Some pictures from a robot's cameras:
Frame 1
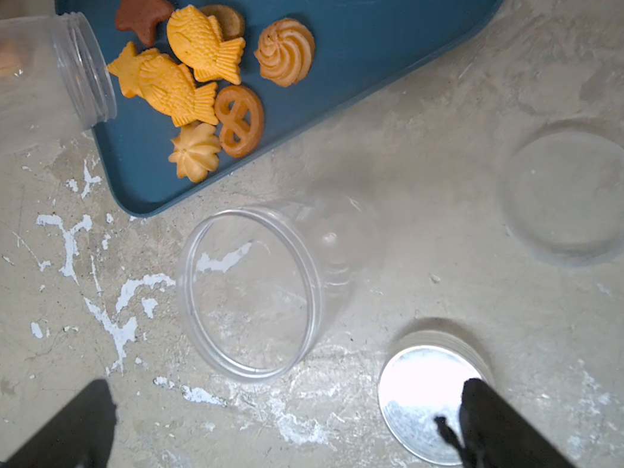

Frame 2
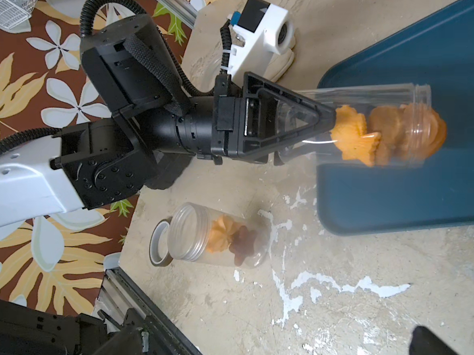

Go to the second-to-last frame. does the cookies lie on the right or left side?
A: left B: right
A
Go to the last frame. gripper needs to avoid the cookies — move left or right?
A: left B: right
A
